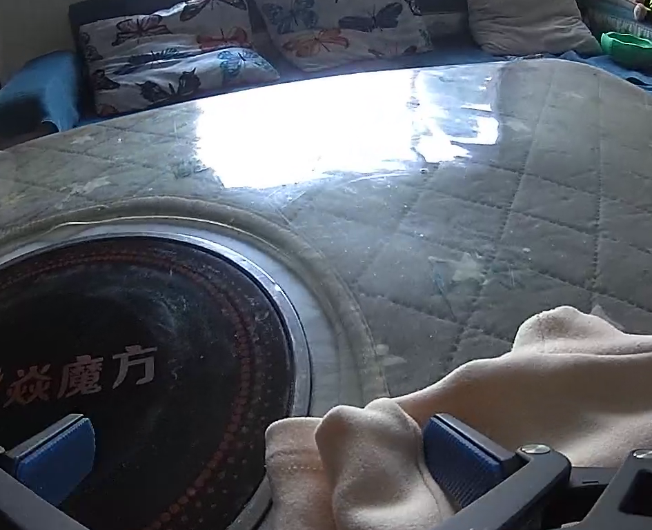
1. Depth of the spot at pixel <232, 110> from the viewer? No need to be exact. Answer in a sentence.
From the viewpoint of this photo, the spot at pixel <232, 110> is 17 inches away.
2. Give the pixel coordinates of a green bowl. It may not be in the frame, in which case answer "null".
<629, 49>
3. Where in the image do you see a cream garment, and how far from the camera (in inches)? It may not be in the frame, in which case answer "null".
<601, 418>, 6 inches
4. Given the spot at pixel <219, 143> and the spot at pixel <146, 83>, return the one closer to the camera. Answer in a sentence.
In the comparison between the spot at pixel <219, 143> and the spot at pixel <146, 83>, the closer to the camera is the spot at pixel <219, 143>.
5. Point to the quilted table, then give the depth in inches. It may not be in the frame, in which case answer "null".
<498, 197>, 12 inches
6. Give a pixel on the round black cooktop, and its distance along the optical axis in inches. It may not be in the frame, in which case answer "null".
<91, 370>, 8 inches
